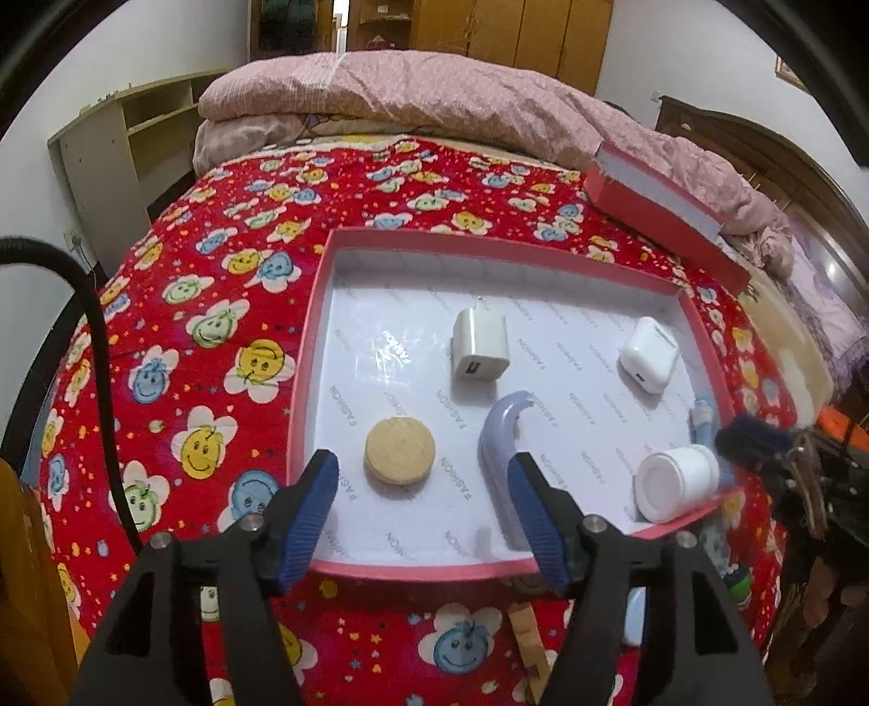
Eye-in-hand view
Q: In this picture, how far from the camera is the white jar? Reply in plain English.
A: Looking through the camera, the white jar is about 126 millimeters away.
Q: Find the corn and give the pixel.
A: I can't see the corn here.
Q: width of the wooden disc? Reply in plain English.
A: The wooden disc has a width of 31 millimeters.
Q: Find the lavender curved handle and give the pixel.
A: <502, 451>
Q: Point to a pink tray.
A: <311, 347>
